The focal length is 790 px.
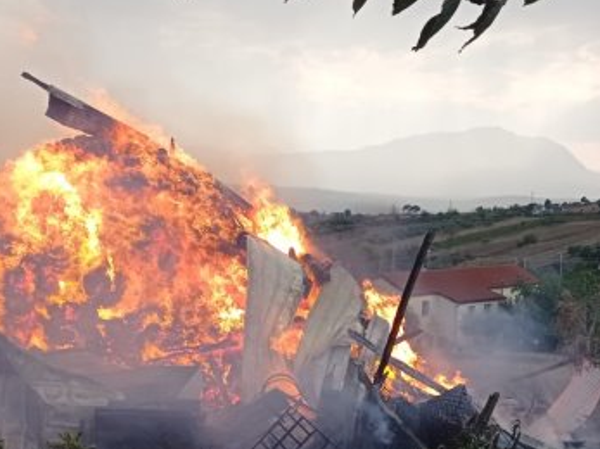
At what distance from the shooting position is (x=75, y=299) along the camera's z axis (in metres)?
15.2

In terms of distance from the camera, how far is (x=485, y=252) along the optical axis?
235 ft

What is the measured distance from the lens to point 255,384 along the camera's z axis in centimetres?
1203

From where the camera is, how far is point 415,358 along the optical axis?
14397 millimetres

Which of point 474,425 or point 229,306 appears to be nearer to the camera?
point 474,425

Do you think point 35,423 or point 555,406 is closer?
point 35,423

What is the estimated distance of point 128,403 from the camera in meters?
10.9

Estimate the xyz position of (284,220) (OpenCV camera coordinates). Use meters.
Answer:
(-0.29, -0.08, 15.97)

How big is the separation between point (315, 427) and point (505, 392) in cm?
552

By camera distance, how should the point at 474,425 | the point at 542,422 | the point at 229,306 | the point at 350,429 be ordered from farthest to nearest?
the point at 229,306, the point at 542,422, the point at 350,429, the point at 474,425

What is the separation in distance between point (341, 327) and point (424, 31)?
11.5 metres

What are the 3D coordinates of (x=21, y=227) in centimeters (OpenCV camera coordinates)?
(-516, 7, 1564)

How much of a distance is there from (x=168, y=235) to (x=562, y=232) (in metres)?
67.5

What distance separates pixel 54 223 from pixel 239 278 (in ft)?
11.9

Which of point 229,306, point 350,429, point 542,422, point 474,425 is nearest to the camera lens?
point 474,425

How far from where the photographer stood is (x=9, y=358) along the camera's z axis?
10.9 metres

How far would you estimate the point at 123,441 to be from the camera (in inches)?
423

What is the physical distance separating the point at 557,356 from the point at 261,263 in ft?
25.0

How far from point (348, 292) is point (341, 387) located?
97.9 inches

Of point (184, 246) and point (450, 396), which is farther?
point (184, 246)

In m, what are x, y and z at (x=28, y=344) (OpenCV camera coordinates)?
(-4.87, 2.20, 15.01)

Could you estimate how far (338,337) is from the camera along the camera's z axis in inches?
498

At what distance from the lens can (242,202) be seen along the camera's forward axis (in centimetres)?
1572
